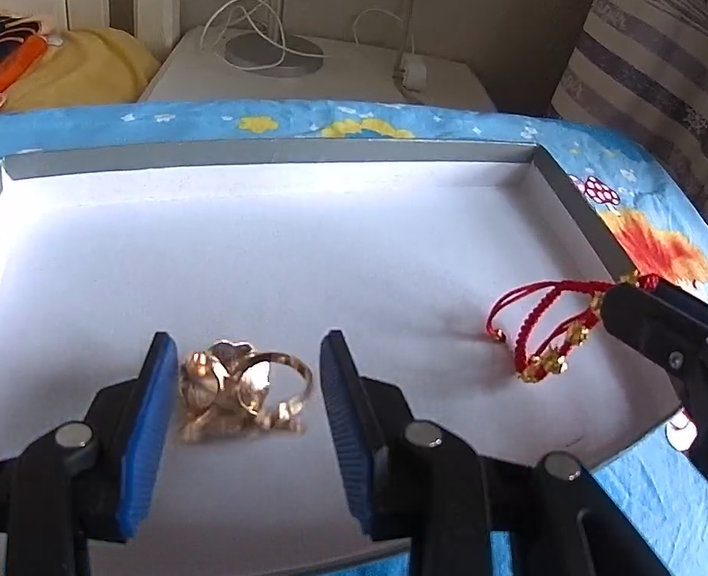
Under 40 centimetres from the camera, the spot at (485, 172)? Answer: Yes
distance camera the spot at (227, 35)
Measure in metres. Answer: About 0.646 metres
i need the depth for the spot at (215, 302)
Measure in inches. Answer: About 6.8 inches
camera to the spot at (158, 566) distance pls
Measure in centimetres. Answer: About 11.4 centimetres
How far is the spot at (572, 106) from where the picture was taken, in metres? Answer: About 0.566 metres
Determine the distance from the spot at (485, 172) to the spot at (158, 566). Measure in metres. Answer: About 0.241 metres
